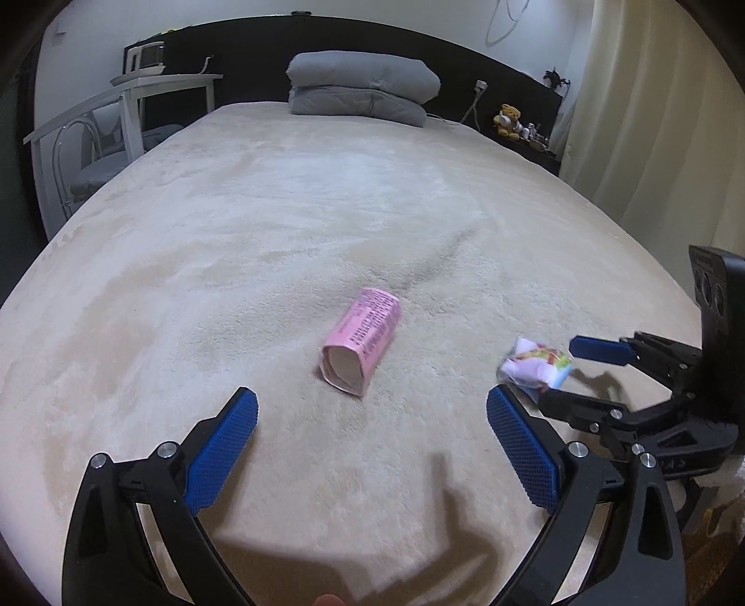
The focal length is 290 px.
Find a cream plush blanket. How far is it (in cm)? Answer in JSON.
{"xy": [205, 274], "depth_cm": 19.9}
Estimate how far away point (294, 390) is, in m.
0.146
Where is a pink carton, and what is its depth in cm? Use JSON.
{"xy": [355, 346], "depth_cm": 14.2}
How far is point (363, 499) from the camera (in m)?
0.115
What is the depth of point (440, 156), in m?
0.630
